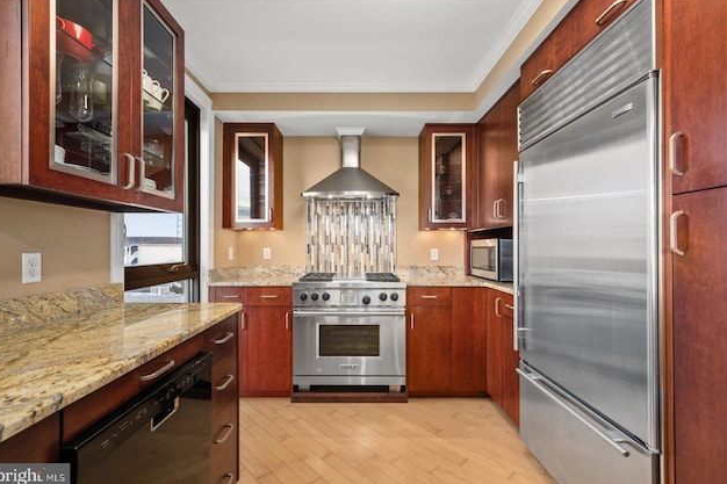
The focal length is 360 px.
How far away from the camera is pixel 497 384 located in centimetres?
260

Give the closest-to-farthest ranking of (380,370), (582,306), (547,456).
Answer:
(582,306) < (547,456) < (380,370)

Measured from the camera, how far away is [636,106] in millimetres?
1221

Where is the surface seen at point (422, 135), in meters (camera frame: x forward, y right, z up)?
(3.42, 0.56, 1.01)

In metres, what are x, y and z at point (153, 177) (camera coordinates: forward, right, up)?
(1.55, -0.91, 0.28)

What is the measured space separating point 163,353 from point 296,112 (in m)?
2.32

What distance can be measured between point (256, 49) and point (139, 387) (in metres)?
2.23

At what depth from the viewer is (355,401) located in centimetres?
279

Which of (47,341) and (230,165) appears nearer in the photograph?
(47,341)

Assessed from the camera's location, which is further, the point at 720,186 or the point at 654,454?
the point at 654,454

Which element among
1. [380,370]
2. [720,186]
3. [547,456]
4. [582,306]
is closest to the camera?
[720,186]

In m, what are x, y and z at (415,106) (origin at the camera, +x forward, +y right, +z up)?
(2.97, 0.43, 1.12)

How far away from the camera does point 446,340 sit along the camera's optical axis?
9.42 ft

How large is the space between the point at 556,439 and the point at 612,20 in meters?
1.82

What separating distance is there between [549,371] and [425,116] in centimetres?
215

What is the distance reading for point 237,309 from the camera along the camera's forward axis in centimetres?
171

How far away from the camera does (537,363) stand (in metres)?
1.90

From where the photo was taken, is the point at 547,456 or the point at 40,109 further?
the point at 547,456

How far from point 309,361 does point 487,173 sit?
207 cm

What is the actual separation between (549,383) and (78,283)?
224 cm

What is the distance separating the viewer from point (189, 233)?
2.84m

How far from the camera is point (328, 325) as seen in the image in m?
2.88

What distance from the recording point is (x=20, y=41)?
963 mm
